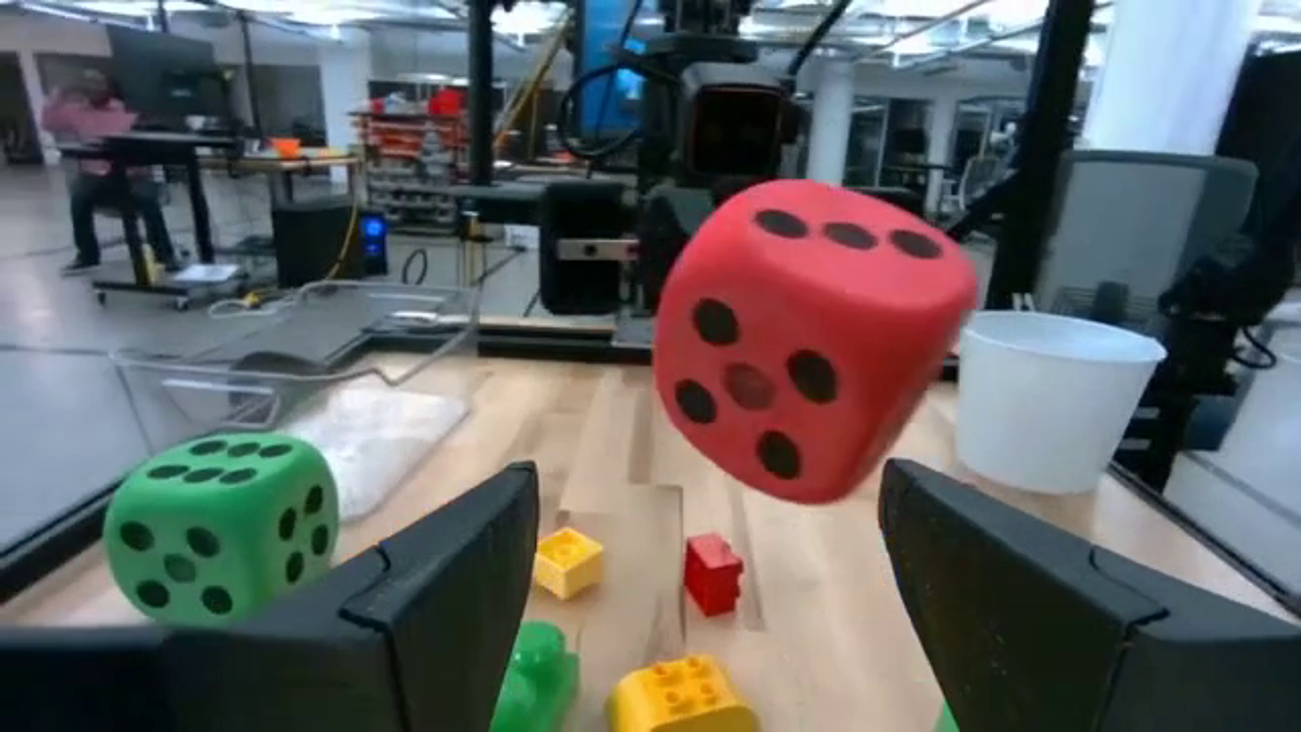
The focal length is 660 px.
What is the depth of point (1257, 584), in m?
0.416
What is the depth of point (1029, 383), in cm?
49.7
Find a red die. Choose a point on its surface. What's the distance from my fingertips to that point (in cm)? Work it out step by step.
Where the fingertips would meet: pixel (717, 488), depth ≈ 11.0 cm
Red die: pixel (801, 334), depth ≈ 18.0 cm
Forward = object depth − fingertip depth = 18.0 − 11.0 = 7.0 cm
Right of the fingertips ≈ 3.0 cm
Down from the fingertips ≈ -3.0 cm
Total distance = √(forward² + right² + down²) = √(7.0² + 3.0² + (-3.0)²) = 8.2 cm
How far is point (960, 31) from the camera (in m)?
4.366
